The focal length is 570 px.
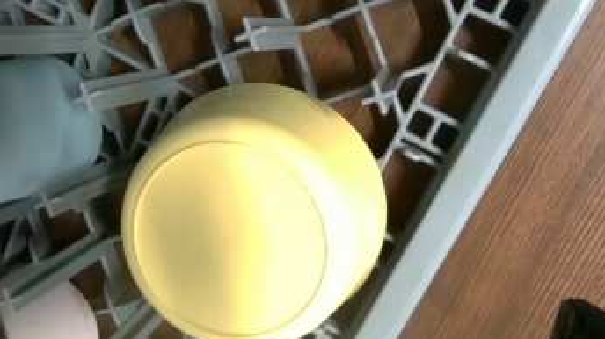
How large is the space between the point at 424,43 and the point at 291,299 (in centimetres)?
14.5

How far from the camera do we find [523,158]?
0.294m

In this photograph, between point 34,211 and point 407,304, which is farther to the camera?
point 34,211

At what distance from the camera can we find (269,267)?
226 mm

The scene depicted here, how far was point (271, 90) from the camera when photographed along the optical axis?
264 mm

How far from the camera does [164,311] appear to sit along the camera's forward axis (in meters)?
0.249

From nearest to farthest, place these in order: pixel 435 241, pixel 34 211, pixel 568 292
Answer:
1. pixel 435 241
2. pixel 568 292
3. pixel 34 211

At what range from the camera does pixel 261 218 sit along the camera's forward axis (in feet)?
0.728

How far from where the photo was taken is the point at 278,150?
218 millimetres

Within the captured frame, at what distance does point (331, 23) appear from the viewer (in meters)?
0.291

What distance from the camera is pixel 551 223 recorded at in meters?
0.299

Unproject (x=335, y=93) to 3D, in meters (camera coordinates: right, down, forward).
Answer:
(0.017, -0.041, 0.302)

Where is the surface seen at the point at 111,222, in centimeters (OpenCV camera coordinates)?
(-11.4, 3.1, 33.8)

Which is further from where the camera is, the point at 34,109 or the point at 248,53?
the point at 248,53

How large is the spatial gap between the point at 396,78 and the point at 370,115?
0.023 metres

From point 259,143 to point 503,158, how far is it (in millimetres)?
143

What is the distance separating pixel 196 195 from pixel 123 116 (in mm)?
114

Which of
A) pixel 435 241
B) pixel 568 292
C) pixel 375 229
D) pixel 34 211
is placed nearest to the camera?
pixel 375 229

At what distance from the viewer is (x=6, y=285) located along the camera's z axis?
1.034 feet

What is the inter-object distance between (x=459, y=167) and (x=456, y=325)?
3.91 inches

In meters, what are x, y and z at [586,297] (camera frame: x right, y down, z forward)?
(0.144, 0.065, 0.304)

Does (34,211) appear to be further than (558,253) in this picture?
Yes

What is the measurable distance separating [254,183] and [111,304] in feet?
0.532
